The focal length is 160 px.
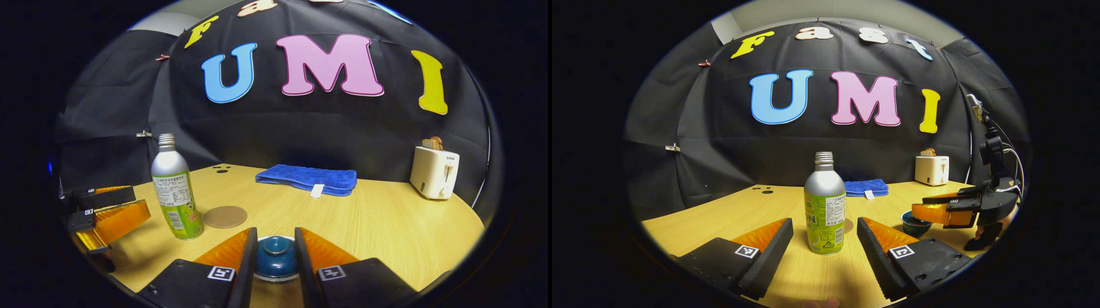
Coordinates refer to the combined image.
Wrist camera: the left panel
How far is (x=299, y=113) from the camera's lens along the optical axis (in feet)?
1.860

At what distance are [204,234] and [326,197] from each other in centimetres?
34.1

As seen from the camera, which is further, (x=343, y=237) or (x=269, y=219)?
(x=269, y=219)

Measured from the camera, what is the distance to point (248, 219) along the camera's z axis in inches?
11.43

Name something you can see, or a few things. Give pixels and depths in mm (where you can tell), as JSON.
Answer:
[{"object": "teacup", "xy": [276, 260], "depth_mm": 98}, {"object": "folded blue towel", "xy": [308, 178], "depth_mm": 538}, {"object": "round coaster", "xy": [225, 216], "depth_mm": 286}, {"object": "bottle", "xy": [175, 189], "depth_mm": 175}, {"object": "table", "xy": [388, 227], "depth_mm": 208}, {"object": "white toaster", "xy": [434, 172]}]

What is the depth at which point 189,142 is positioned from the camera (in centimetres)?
85.0

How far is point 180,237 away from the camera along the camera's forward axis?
0.182 m

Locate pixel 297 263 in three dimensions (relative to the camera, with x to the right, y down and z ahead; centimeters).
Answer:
(1.9, 10.0, 9.1)

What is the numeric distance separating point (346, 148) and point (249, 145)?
1.436 feet

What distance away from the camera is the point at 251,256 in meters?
0.088

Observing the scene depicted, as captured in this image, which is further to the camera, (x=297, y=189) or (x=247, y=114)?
(x=247, y=114)

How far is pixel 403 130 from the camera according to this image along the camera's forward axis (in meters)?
0.396

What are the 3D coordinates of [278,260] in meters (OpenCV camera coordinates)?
(0.003, 0.101, 0.098)

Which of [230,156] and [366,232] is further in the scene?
[230,156]

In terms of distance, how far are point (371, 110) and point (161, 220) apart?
2.341ft

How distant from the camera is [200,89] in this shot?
70.9 cm

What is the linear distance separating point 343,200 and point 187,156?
0.891m

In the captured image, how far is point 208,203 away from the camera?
35.7 cm
